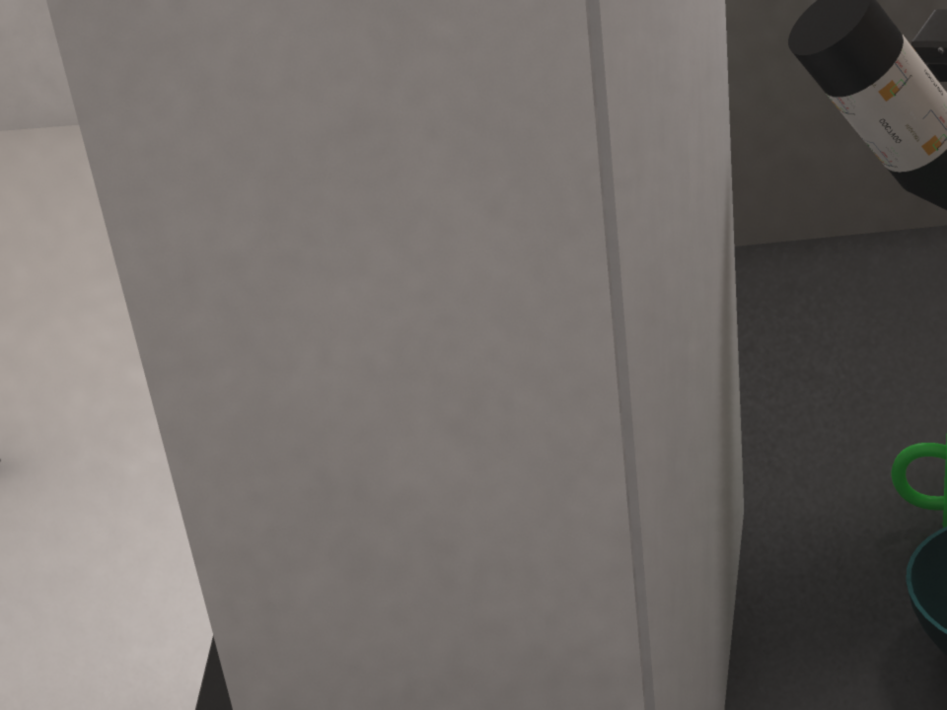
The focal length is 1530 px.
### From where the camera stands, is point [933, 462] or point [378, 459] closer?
point [378, 459]

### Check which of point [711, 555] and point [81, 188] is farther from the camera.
point [81, 188]

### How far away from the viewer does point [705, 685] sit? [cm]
84.7

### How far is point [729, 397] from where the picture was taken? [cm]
100.8

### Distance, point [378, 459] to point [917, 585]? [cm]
54.2

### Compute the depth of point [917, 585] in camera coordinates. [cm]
100.0

